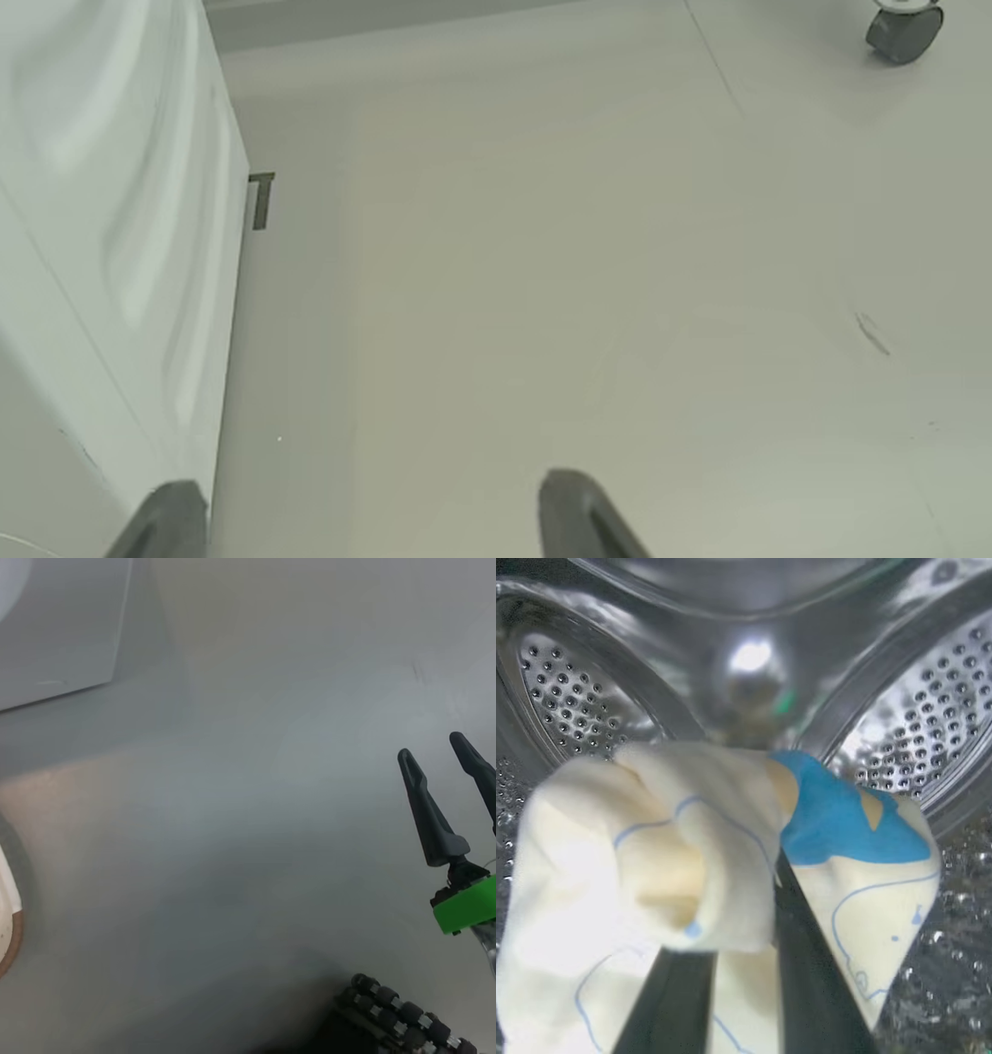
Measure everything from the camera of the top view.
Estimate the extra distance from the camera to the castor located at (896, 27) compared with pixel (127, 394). Approx. 17.1 in.
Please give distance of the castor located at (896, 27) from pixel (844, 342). Approx. 13.9 in.
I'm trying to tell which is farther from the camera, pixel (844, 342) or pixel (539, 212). Pixel (539, 212).
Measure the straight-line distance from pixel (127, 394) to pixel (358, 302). Approx. 10.9 in.
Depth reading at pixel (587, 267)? Approx. 26.8 in.
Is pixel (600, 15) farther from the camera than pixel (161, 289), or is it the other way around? Pixel (600, 15).
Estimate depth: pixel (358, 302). Approx. 26.0 in.
